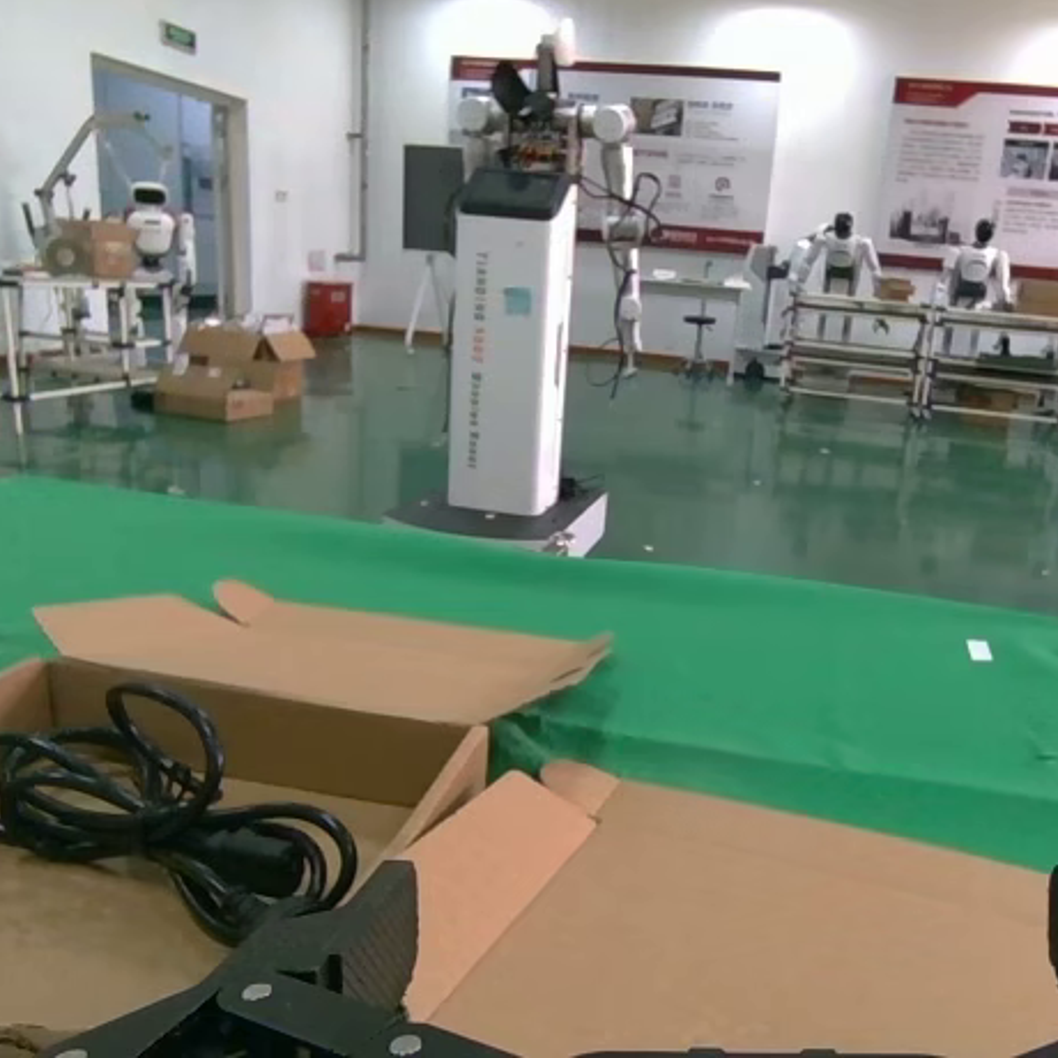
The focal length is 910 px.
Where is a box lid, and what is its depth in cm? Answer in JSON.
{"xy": [417, 668], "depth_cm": 58.5}
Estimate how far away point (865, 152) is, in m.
6.44
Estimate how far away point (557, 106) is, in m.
2.53
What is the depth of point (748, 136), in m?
6.49
